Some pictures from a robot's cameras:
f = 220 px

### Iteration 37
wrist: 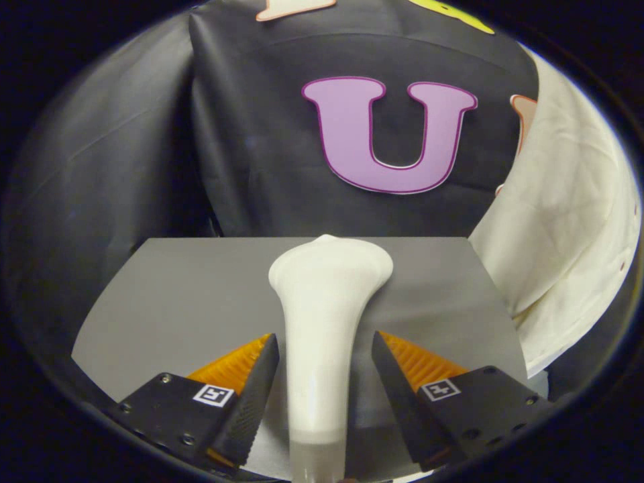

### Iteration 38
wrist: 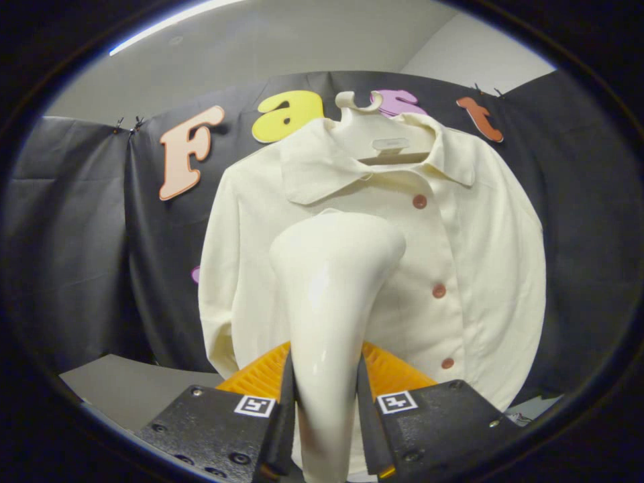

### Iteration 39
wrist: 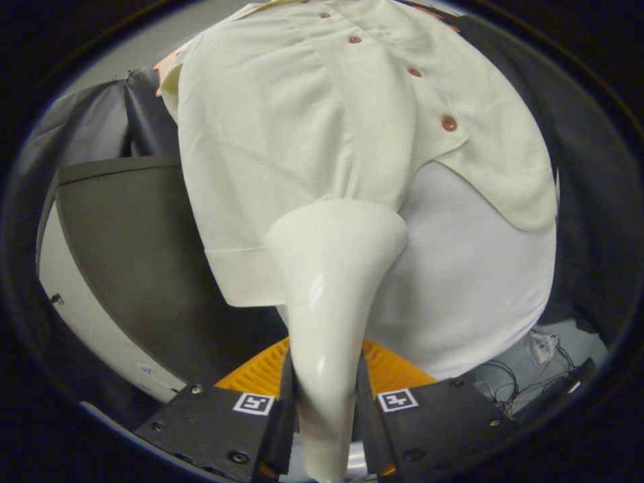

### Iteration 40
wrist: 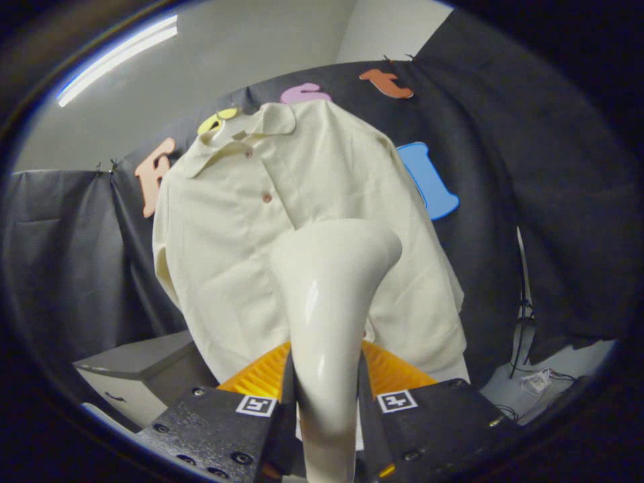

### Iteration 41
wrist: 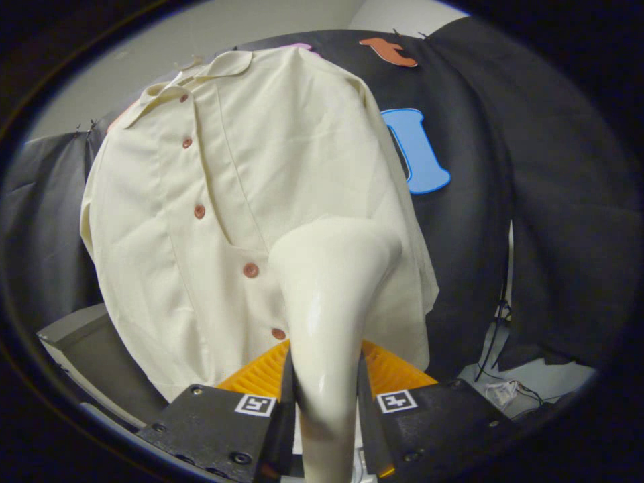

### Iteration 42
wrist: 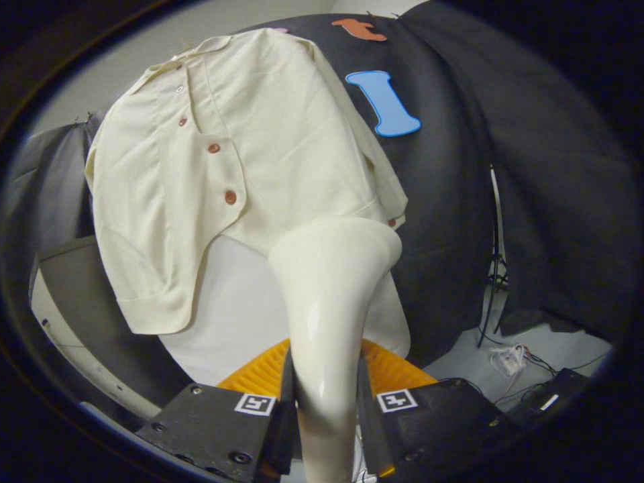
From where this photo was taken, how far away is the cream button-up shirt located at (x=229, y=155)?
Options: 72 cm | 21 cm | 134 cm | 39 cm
21 cm
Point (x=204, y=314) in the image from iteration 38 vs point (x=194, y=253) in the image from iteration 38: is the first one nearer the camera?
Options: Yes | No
Yes
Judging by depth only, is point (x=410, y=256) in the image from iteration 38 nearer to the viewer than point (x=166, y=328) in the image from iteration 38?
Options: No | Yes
Yes
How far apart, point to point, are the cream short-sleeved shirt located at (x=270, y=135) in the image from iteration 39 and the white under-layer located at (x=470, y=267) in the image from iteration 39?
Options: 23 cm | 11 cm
23 cm
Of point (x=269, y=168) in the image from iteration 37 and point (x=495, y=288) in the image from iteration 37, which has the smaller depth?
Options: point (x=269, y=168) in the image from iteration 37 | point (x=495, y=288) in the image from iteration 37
point (x=495, y=288) in the image from iteration 37
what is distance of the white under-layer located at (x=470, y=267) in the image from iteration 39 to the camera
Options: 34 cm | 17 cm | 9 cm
17 cm
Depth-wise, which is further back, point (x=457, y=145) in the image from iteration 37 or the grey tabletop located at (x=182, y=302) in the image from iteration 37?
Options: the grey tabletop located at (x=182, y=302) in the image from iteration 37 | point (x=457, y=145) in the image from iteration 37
point (x=457, y=145) in the image from iteration 37
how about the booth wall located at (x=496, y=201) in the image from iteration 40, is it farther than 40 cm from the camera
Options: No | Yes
Yes
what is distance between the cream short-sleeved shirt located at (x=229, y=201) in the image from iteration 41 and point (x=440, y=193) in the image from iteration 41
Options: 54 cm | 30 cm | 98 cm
54 cm
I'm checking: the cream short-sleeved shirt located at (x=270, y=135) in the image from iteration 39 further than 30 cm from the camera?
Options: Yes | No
No
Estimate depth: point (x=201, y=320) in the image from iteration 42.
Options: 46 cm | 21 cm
21 cm
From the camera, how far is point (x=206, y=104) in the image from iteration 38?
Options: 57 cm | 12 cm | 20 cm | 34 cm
57 cm
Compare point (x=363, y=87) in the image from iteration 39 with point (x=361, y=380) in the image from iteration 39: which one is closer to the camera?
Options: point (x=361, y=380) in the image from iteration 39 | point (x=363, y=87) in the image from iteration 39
point (x=361, y=380) in the image from iteration 39
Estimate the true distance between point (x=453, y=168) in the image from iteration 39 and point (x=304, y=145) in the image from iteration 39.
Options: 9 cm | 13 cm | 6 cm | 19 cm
13 cm
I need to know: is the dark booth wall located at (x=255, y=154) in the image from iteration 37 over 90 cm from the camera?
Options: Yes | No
No
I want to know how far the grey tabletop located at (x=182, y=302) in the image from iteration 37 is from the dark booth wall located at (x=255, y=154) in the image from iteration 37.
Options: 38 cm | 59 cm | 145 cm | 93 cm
38 cm
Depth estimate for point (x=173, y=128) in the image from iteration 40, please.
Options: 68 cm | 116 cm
68 cm
